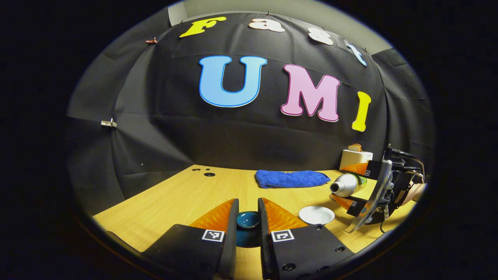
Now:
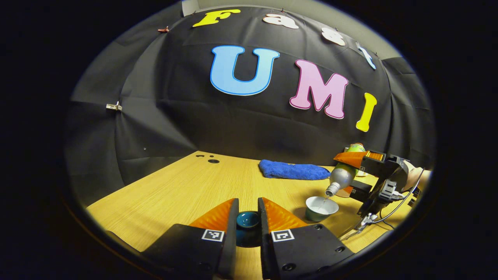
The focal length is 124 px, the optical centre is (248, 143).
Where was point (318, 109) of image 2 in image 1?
[311, 114]
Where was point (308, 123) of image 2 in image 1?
[302, 129]
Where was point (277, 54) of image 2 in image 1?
[265, 61]
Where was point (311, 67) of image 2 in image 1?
[300, 71]
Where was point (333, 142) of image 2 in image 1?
[330, 146]
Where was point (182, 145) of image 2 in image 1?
[178, 160]
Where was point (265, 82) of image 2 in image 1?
[255, 91]
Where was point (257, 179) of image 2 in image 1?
[253, 190]
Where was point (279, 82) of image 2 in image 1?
[269, 90]
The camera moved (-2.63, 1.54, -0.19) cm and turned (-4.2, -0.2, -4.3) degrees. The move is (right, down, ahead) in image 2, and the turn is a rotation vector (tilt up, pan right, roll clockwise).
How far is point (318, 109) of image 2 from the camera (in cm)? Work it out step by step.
Same point in image 1: (311, 114)
Lens distortion: too large to triangulate
Depth by eye ≈ 55.8 cm
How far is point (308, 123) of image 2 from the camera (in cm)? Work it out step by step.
Same point in image 1: (302, 129)
Lens distortion: too large to triangulate
Depth by eye ≈ 58.9 cm
